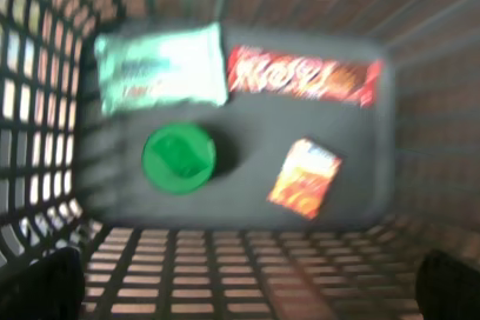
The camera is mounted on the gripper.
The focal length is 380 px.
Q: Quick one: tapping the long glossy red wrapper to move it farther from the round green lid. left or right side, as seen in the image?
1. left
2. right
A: 1. left
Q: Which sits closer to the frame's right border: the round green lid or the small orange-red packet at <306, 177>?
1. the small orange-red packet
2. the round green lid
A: 1. the small orange-red packet
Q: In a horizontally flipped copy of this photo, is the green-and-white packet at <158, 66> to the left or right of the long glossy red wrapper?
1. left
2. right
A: 2. right
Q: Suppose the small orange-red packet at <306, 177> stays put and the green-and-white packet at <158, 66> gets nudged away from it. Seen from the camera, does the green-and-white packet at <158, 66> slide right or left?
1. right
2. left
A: 2. left
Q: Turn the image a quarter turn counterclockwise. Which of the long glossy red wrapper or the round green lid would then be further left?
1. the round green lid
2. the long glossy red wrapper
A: 2. the long glossy red wrapper
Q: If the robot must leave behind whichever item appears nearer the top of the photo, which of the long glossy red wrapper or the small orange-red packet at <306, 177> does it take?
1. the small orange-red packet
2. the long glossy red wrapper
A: 1. the small orange-red packet
